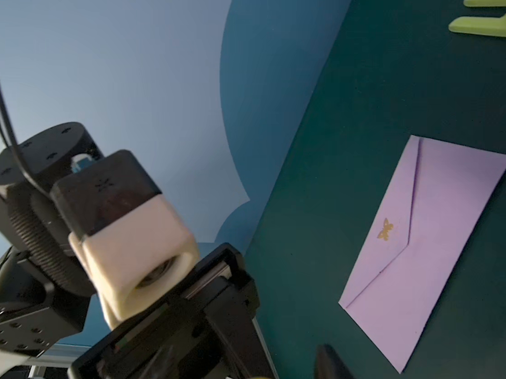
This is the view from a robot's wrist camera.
Input: Could you work out how far sideways the hand needs to shift to line up with the lilac envelope at pixel <445, 178>?
Output: Right by 21.2 centimetres.
Input: Estimate how much forward motion is left before the fingertips draw even with the lilac envelope at pixel <445, 178>.
Output: Approximately 23.4 centimetres.
